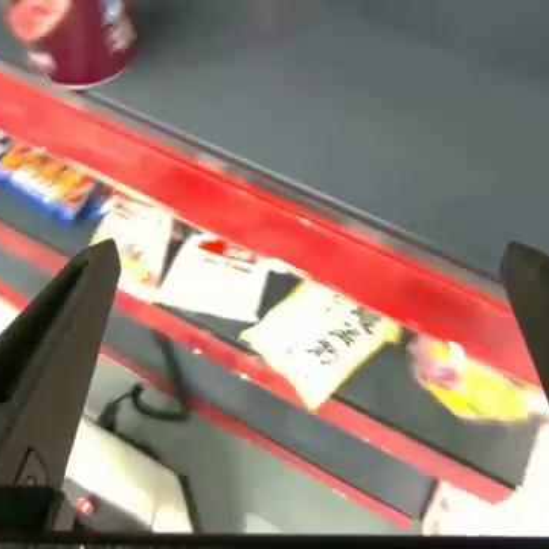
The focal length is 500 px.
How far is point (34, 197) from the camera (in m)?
0.75
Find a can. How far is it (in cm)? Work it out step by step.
Pixel: (77, 32)
Endpoints: (23, 44), (134, 44)
Size in the image = 134 - 23 = 111 px
Real size ≈ 6.0 cm
Distance = focal length × real size / size in the image = 500 × 6.0 / 111 = 27.0 cm
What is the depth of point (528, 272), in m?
0.11
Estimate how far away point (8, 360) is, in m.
0.09
